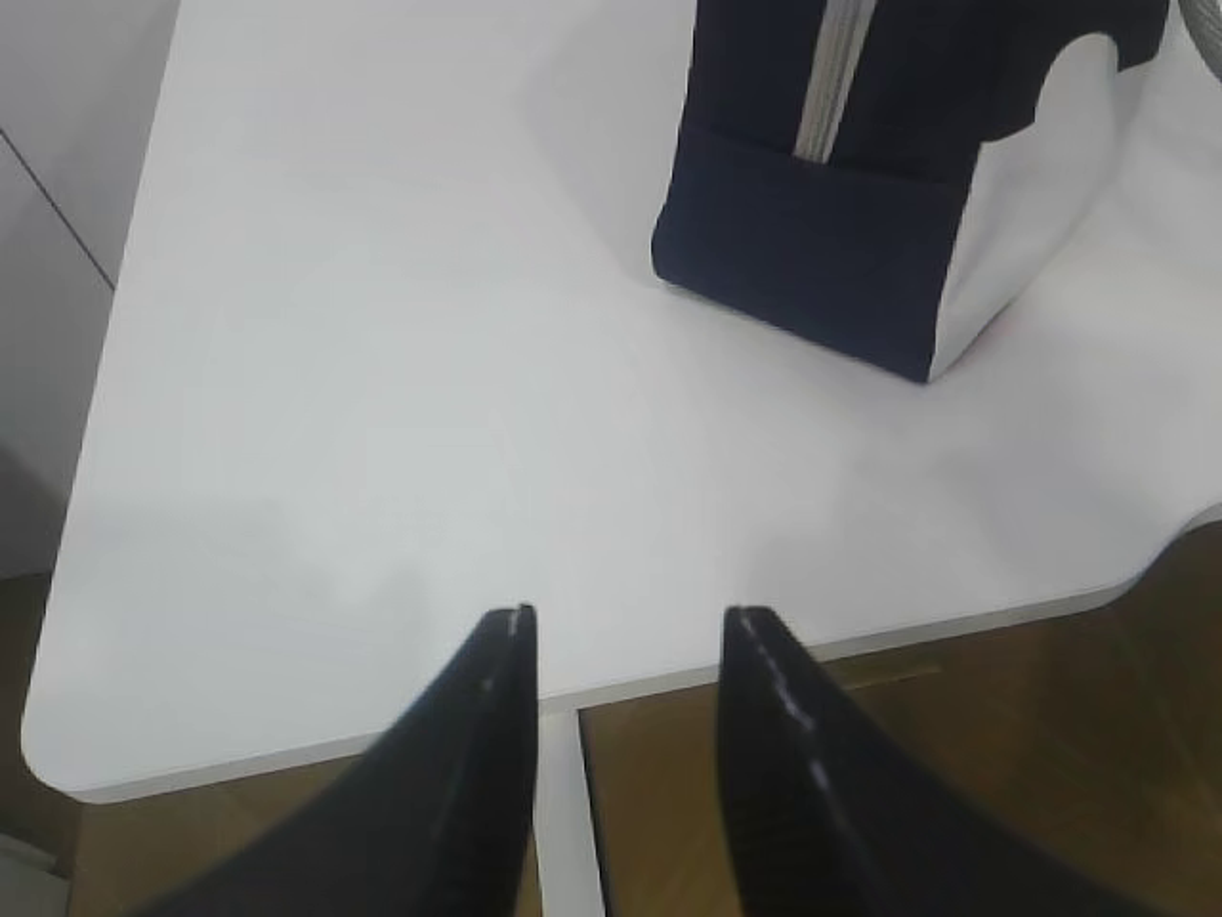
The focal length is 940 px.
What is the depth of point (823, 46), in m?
0.304
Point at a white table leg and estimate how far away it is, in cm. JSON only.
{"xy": [569, 883], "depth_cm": 62.8}
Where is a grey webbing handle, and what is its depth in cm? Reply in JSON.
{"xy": [1207, 39], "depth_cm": 29.6}
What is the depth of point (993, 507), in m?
0.357
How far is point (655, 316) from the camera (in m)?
0.428
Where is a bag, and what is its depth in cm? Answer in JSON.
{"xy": [888, 161], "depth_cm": 32.4}
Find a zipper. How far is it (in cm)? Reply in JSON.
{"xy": [829, 46], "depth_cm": 30.3}
